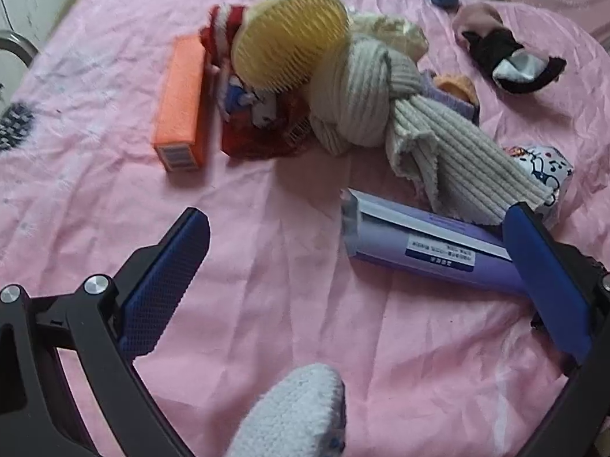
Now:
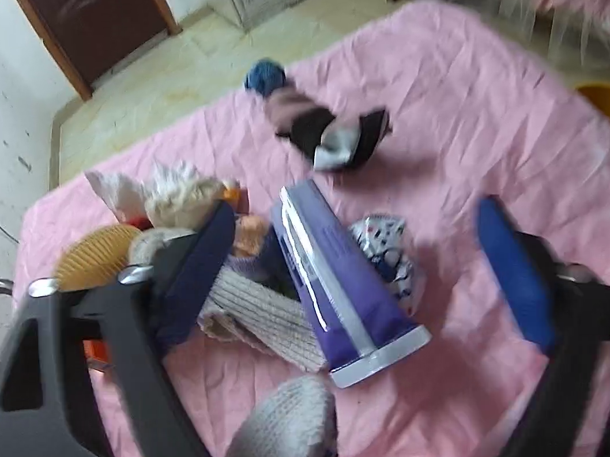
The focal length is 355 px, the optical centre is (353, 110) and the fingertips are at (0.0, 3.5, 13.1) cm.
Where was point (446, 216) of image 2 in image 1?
[581, 157]
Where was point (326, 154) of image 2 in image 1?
[512, 68]
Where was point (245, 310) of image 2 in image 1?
[461, 145]
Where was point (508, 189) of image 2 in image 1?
out of view
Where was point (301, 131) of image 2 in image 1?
[496, 40]
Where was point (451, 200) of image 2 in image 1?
[584, 148]
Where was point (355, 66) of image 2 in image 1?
[515, 25]
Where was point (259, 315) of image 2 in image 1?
[475, 154]
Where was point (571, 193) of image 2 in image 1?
out of view
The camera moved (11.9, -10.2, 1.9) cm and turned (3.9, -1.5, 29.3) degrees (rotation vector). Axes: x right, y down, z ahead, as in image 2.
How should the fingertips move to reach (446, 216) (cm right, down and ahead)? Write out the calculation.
Match in image 1: (581, 157)
Lens distortion: too large to triangulate
Estimated depth ≈ 19.9 cm
Right of the camera ≈ 5.5 cm
Down from the camera ≈ 6.3 cm
From the fingertips = (right, down, depth) − fingertips = (5.5, 6.3, 19.9) − (0.0, 3.5, 13.1) = (5.5, 2.8, 6.8) cm
Is that point where the fingertips would close? no
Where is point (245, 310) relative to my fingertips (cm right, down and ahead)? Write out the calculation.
Match in image 1: (461, 145)
Lens distortion: too large to triangulate
Estimated depth ≈ 15.0 cm
Right of the camera ≈ -5.4 cm
Down from the camera ≈ 9.9 cm
From the fingertips = (right, down, depth) − fingertips = (-5.4, 9.9, 15.0) − (0.0, 3.5, 13.1) = (-5.4, 6.4, 1.9) cm
Is that point where the fingertips would close? no
